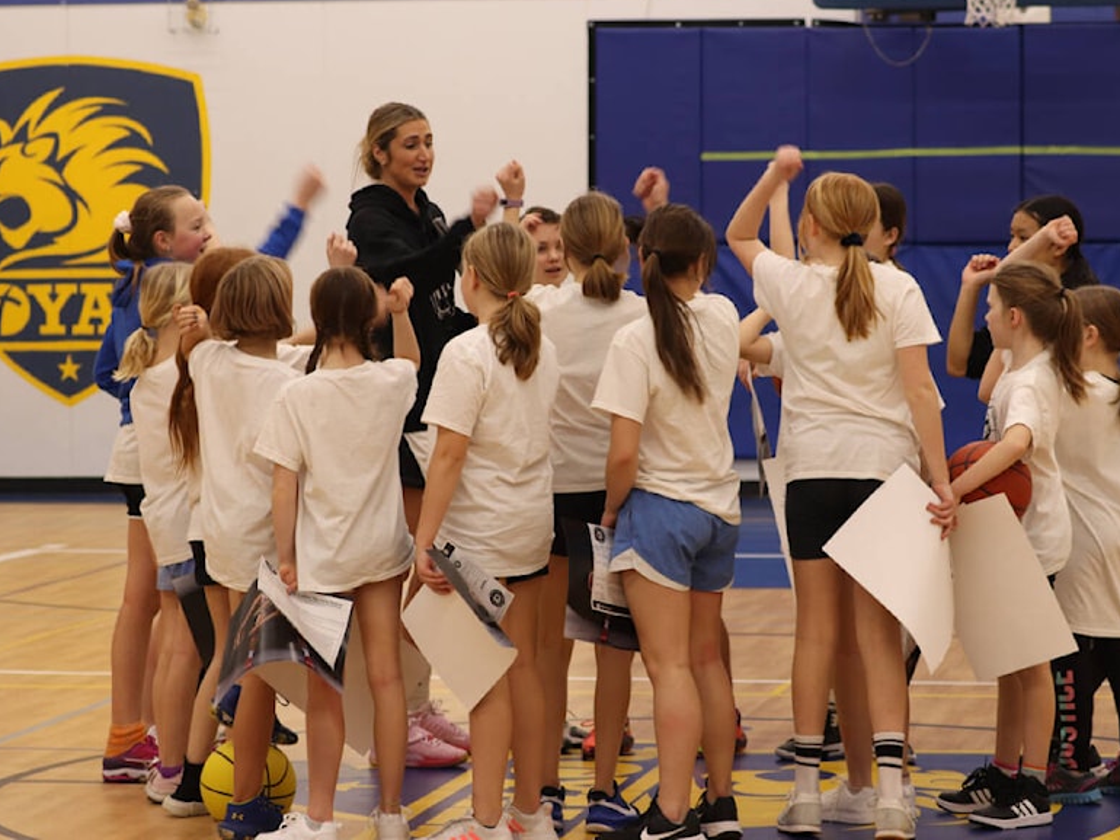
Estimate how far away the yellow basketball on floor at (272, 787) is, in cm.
980.5
